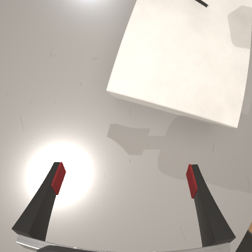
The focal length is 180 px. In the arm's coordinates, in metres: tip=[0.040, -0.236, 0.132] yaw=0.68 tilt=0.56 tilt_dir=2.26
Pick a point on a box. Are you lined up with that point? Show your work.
Box: at (187, 50)
Spot straight below the gripper: (128, 153)
Error right in the image ≈ 0.050 m
Error up in the image ≈ 0.096 m
Image right, in the arm's axes = (cos(yaw), sin(yaw)) = (cos(0.68), sin(0.68)) = (0.778, 0.629)
Image up, in the arm's axes = (-sin(yaw), cos(yaw)) = (-0.629, 0.778)
Move = error right * image right + error up * image up = 0.050 * (0.778, 0.629) + 0.096 * (-0.629, 0.778) = (-0.021, 0.106) m
New position = tip + move = (0.040, -0.236) + (-0.021, 0.106) = (0.019, -0.130) m
Distance to move = sqrt((-0.021)^2 + 0.106^2) = 0.108 m
Lined up (within 0.02 m)? 0.108 >= 0.02, so no
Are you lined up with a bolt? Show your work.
Bolt: at (198, 0)
Spot straight below the gripper: (128, 153)
Error right in the image ≈ 0.063 m
Error up in the image ≈ 0.147 m
Image right, in the arm's axes = (cos(yaw), sin(yaw)) = (cos(0.68), sin(0.68)) = (0.778, 0.629)
Image up, in the arm's axes = (-sin(yaw), cos(yaw)) = (-0.629, 0.778)
Move = error right * image right + error up * image up = 0.063 * (0.778, 0.629) + 0.147 * (-0.629, 0.778) = (-0.043, 0.154) m
New position = tip + move = (0.040, -0.236) + (-0.043, 0.154) = (-0.003, -0.082) m
Distance to move = sqrt((-0.043)^2 + 0.154^2) = 0.160 m
Lined up (within 0.02 m)? 0.160 >= 0.02, so no
